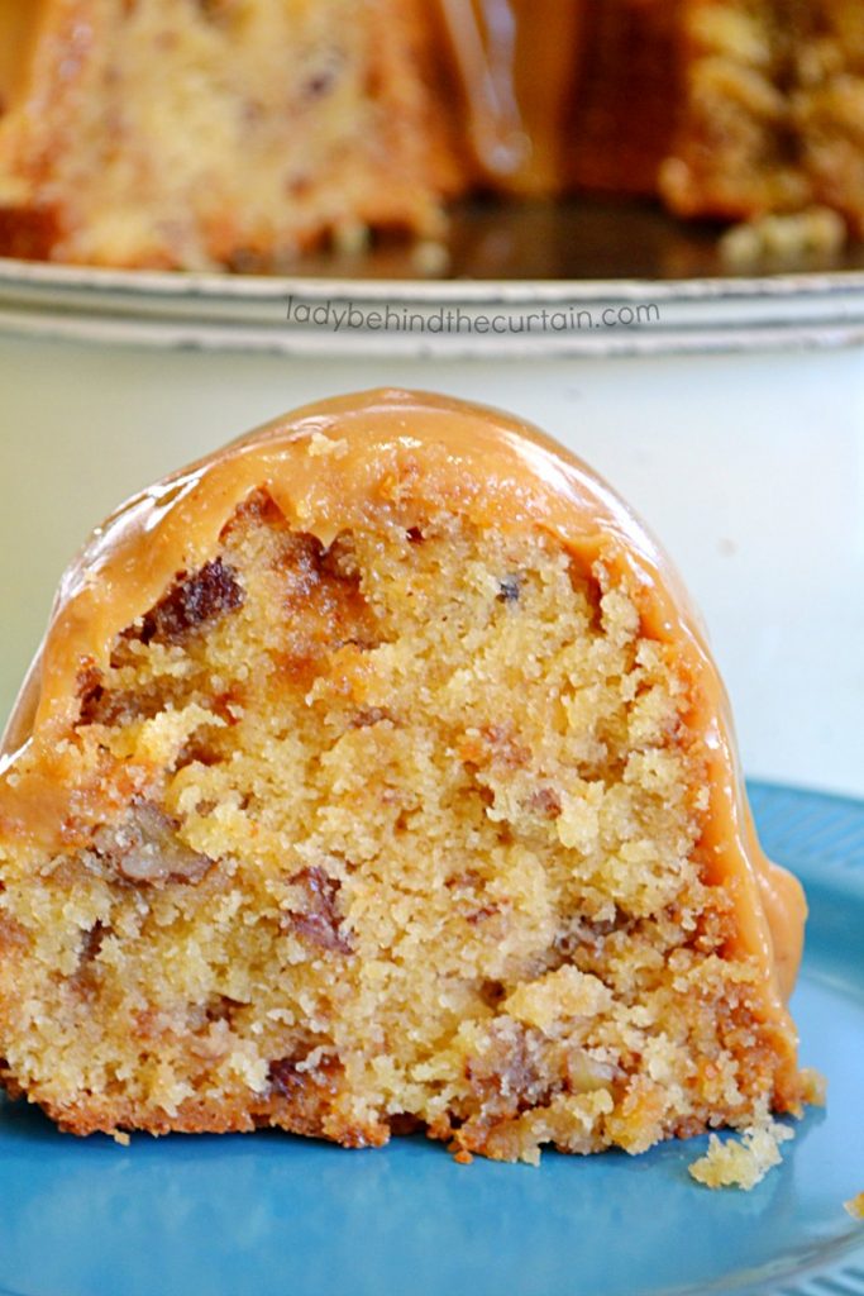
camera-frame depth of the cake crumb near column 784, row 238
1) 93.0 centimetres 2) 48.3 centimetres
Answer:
2
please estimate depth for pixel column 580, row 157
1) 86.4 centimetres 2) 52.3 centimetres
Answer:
2
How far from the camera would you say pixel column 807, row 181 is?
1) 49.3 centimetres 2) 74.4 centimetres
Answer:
1
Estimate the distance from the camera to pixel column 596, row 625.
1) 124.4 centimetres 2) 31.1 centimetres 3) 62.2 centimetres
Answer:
2
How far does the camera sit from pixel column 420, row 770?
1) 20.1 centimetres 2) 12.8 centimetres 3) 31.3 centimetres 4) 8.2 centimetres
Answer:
3
